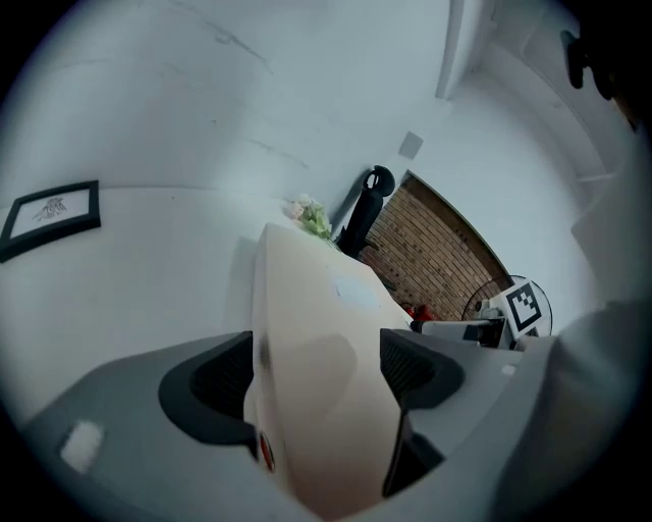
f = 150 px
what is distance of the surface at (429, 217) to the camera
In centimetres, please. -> 132.7 cm.
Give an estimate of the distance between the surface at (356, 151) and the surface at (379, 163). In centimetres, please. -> Straight line: 48.8 cm.
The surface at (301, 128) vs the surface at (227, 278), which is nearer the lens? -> The surface at (227, 278), by the look of it.
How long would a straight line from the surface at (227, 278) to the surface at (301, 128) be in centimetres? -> The distance is about 42.7 cm.
